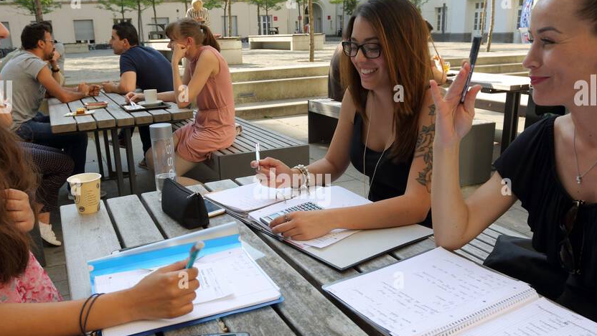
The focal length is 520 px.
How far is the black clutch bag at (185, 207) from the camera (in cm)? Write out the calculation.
Edges: (161, 193), (208, 220)
Physical span ≈ 20.2 cm
Apparent span = √((208 − 161)² + (220 − 193)²) = 54 px
Distance = focal length × physical span ÷ apparent span = 520 × 20.2 ÷ 54 = 194.5 cm
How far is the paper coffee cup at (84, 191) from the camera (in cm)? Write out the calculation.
Edges: (86, 172), (85, 214)
Physical span ≈ 16.8 cm
Apparent span = √((86 − 85)² + (214 − 172)²) = 42 px
Distance = focal length × physical span ÷ apparent span = 520 × 16.8 ÷ 42 = 208.0 cm
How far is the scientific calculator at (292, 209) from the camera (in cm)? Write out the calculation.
Edges: (260, 221), (317, 205)
Physical span ≈ 22.2 cm
Apparent span = √((317 − 260)² + (221 − 205)²) = 59 px
Distance = focal length × physical span ÷ apparent span = 520 × 22.2 ÷ 59 = 195.7 cm
